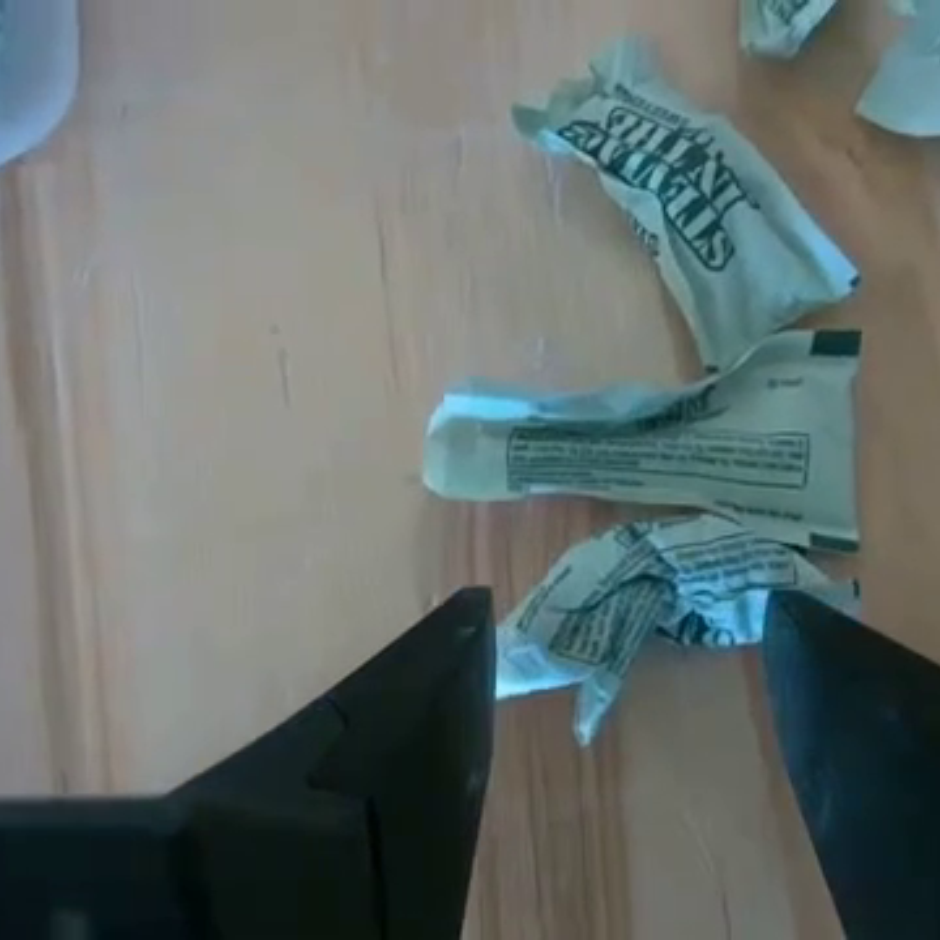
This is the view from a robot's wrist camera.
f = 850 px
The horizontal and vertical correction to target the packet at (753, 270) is 1.8 cm to the right and 4.2 cm up.
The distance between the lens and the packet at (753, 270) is 12.0 cm.
